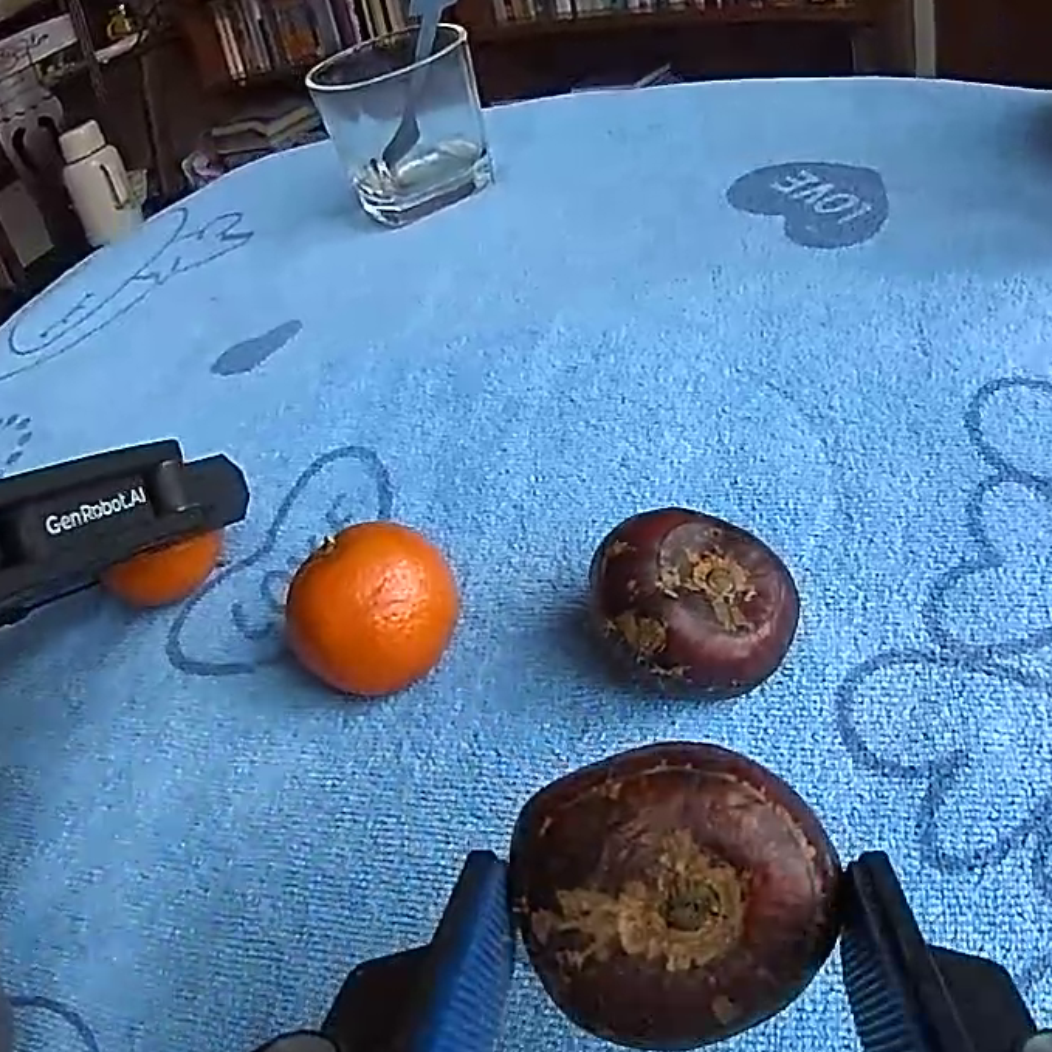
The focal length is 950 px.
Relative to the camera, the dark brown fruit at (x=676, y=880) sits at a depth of 112 mm.
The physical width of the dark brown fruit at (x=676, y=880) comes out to 40 mm.
